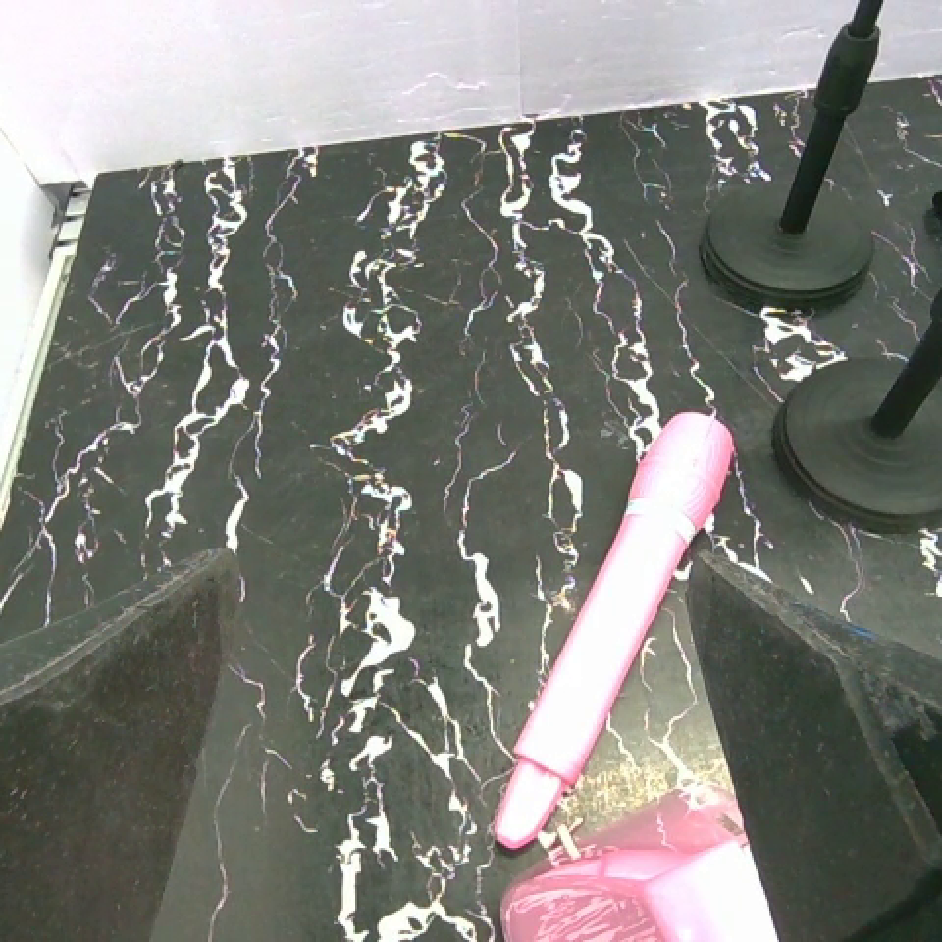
What is the depth value of the pink microphone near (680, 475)? A rough figure will do.
Answer:
It's about 39 centimeters away.
Need to know: does aligning with the pink microphone require a leftward move of the jaws? Write 1 for yes and 0 for no.
Answer:
0
